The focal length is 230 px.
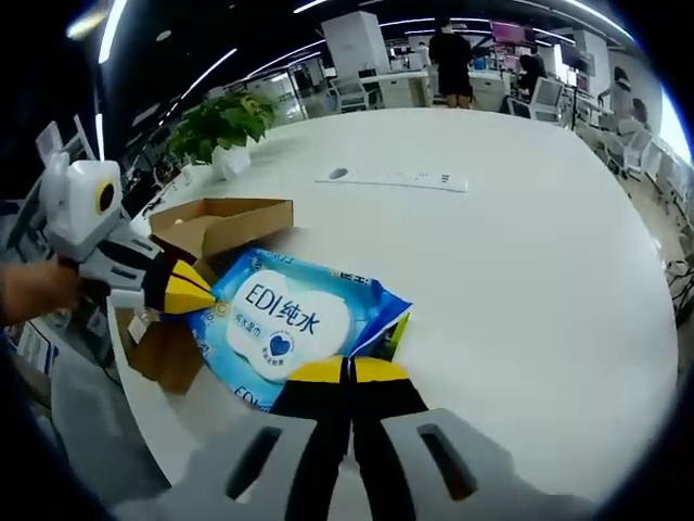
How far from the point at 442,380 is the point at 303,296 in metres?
0.133

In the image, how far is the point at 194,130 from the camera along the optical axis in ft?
1.598

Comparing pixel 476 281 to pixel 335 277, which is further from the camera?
pixel 476 281

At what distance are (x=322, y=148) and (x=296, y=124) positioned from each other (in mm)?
581

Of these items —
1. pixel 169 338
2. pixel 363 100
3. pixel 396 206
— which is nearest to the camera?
pixel 169 338

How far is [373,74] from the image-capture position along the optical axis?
3831 mm

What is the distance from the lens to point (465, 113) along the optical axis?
1.975 feet

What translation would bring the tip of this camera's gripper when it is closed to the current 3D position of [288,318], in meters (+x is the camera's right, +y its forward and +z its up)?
(-0.052, 0.022, 0.013)

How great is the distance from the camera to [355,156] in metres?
0.489

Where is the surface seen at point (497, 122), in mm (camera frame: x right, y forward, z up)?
(468, 509, 422)

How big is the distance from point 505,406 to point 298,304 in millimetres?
187

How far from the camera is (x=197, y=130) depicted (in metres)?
0.493

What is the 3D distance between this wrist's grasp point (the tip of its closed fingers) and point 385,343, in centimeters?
6.7

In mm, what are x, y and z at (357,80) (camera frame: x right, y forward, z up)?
(132, 2462, 2419)

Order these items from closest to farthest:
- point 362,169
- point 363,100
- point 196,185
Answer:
1. point 362,169
2. point 196,185
3. point 363,100

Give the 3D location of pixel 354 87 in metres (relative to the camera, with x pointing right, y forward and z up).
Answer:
(0.088, 2.549, 2.359)

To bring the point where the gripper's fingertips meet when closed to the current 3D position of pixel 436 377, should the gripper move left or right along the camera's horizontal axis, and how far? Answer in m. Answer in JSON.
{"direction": "right", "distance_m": 0.062}

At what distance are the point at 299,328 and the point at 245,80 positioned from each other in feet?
23.534

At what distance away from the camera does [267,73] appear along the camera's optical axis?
447.5 cm

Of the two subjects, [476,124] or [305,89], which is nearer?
[476,124]

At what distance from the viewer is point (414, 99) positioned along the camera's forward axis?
2391 mm

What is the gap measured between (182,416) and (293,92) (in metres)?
6.693

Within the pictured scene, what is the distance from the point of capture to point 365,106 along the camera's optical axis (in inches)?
105.86

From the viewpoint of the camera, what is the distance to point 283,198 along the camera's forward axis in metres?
0.440

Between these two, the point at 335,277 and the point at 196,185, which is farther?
the point at 196,185

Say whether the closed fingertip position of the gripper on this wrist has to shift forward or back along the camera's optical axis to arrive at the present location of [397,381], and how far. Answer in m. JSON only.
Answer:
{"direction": "back", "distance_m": 0.045}

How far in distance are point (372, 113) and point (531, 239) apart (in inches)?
31.86
